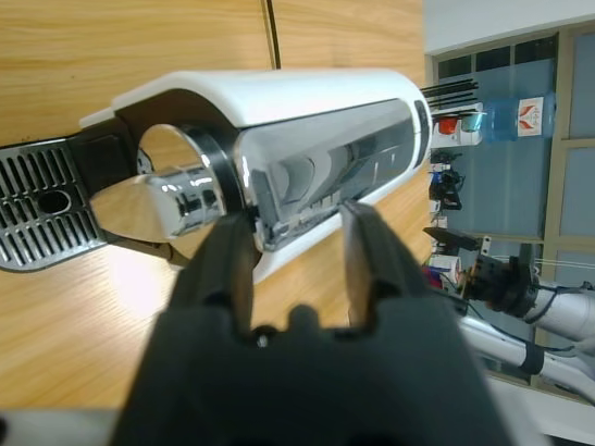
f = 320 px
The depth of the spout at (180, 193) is one hundred twenty-seven millimetres.
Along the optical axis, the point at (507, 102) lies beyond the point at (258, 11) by one thousand four hundred fifteen millimetres.
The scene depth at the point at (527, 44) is one thousand nine hundred millimetres.
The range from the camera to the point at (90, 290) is two hundred sixty-nine millimetres.
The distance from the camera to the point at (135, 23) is two hundred eighty-four millimetres.
